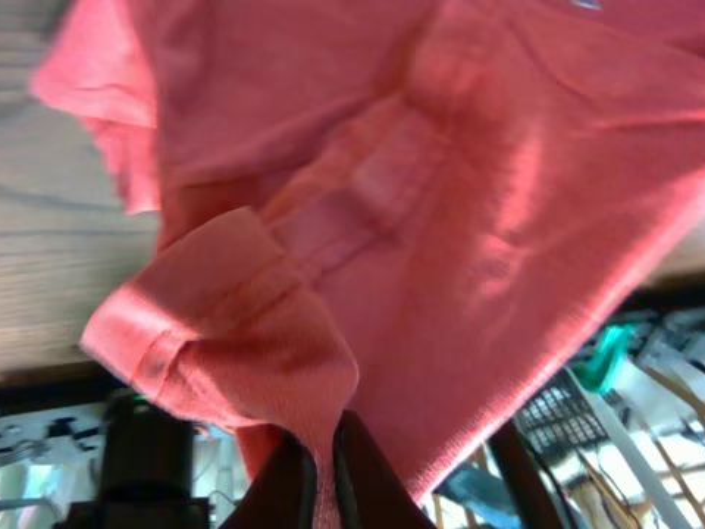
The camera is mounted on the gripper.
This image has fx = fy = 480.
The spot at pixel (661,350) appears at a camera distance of 16 in.
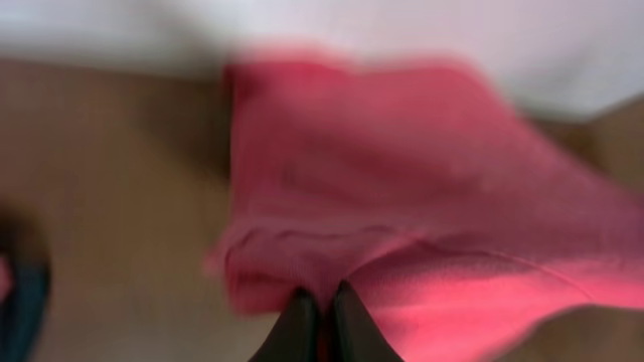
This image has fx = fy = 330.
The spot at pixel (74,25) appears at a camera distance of 16 in.
